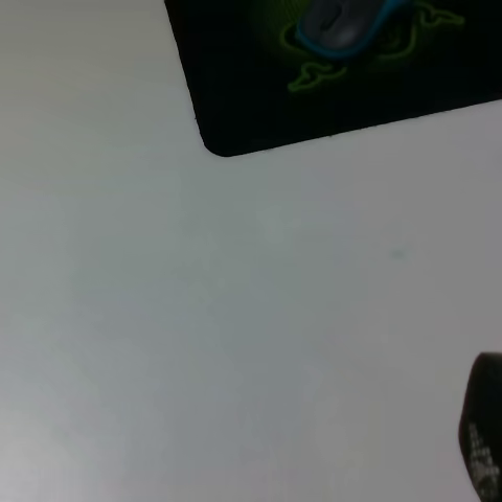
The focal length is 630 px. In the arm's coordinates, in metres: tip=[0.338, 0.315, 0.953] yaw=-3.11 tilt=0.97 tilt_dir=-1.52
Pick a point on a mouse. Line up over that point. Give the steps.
Mouse: pixel (336, 28)
Spot straight below the gripper: below the image
Offset right in the image ≈ 0.117 m
Offset up in the image ≈ 0.354 m
Image right, in the arm's axes = (cos(yaw), sin(yaw)) = (cos(-3.11), sin(-3.11)) = (-1.000, -0.032)
Image up, in the arm's axes = (-sin(yaw), cos(yaw)) = (0.032, -1.000)
Move = offset right × image right + offset up × image up = 0.117 × (-1.000, -0.032) + 0.354 × (0.032, -1.000) = (-0.106, -0.358) m
New position = tip + move = (0.338, 0.315) + (-0.106, -0.358) = (0.232, -0.043) m
Length of the move = √((-0.106)² + (-0.358)²) = 0.373 m
Lined up before the move (within 0.02 m)? 0.373 ≥ 0.02, so no
